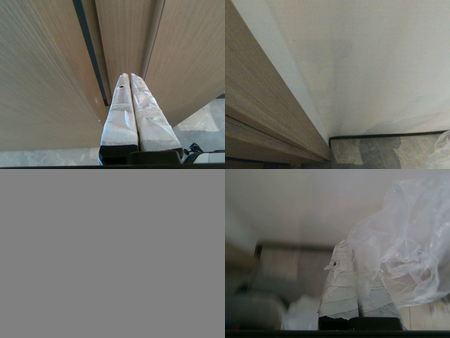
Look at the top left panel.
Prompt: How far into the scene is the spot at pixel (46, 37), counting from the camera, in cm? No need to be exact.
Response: 10 centimeters.

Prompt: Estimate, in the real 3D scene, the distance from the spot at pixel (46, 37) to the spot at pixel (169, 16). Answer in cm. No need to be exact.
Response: 11 centimeters.

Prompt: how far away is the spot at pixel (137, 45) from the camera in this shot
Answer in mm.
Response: 187 millimeters.

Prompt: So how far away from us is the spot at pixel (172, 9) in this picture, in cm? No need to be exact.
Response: 13 centimeters.

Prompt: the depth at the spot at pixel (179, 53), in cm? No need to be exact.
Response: 19 centimeters.

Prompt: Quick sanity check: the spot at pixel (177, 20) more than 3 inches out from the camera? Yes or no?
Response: Yes.

